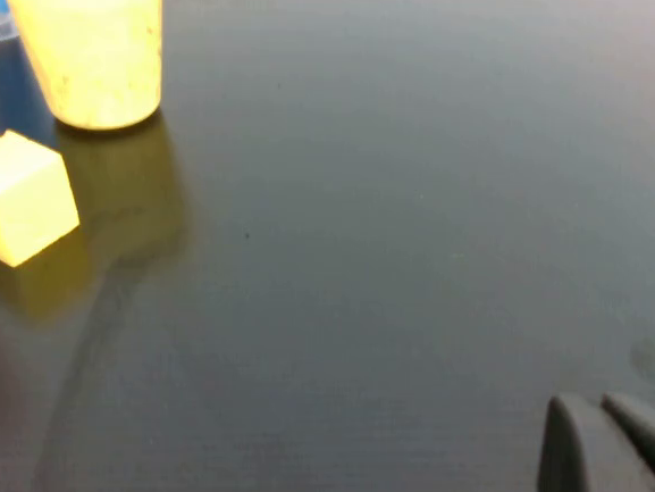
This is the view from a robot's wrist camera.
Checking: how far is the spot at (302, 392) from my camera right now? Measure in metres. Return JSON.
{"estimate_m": 0.25}
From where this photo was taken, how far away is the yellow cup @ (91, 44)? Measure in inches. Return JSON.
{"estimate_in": 13}
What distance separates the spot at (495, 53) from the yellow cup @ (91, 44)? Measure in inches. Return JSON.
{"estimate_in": 10}
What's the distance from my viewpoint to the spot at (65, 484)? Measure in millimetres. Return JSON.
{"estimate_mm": 215}
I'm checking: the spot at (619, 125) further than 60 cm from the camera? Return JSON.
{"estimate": false}
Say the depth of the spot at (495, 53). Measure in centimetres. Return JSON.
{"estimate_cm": 47}
